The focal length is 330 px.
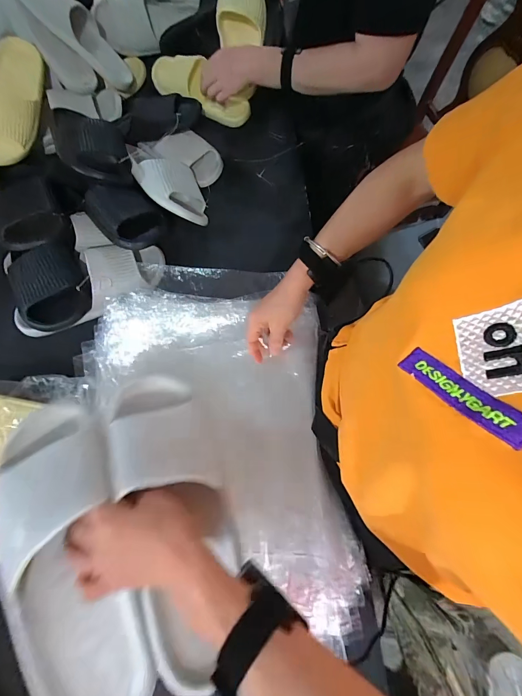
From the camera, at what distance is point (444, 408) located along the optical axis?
169 mm

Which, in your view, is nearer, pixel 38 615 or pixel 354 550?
pixel 38 615

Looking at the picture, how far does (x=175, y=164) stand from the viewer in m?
0.601

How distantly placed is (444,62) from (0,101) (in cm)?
128.4

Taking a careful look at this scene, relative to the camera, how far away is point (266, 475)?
1.462 ft

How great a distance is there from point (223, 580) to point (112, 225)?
495mm

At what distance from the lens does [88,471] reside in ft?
1.178

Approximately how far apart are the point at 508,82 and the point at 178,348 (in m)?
0.457

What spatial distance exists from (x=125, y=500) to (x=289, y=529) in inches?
8.10

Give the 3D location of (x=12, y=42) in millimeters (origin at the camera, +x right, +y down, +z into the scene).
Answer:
(-520, -639, 575)

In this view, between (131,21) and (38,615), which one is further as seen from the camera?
(131,21)

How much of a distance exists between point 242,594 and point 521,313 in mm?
276

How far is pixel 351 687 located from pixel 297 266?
0.365 m

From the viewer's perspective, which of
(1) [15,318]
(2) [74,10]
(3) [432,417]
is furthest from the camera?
(2) [74,10]

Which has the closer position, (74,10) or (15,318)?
(15,318)

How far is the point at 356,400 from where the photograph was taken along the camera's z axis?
0.298 meters

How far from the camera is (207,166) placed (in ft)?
2.119

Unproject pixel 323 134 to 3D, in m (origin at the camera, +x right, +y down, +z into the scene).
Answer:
(0.135, -0.473, 0.656)

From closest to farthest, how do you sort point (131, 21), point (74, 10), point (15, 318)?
point (15, 318) < point (74, 10) < point (131, 21)

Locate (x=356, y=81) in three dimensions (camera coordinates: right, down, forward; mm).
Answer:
(162, -460, 498)

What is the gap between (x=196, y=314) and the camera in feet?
1.688

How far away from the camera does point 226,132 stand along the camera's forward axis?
0.693 meters

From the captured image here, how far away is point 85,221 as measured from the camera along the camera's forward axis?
57.5 centimetres
